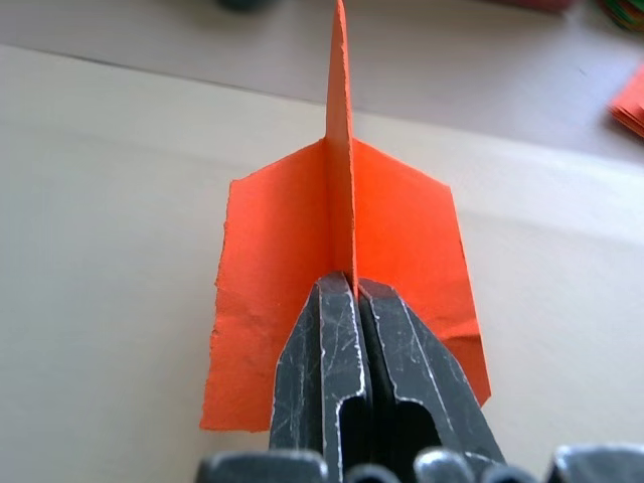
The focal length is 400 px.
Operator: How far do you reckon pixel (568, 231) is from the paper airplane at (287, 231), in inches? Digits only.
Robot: 6.4
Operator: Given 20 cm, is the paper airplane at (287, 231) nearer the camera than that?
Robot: Yes.
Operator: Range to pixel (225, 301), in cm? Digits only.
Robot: 12.0
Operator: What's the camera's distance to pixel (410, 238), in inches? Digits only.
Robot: 5.3
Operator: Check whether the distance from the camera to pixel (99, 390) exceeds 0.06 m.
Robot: Yes.
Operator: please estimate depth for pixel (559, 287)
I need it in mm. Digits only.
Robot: 188
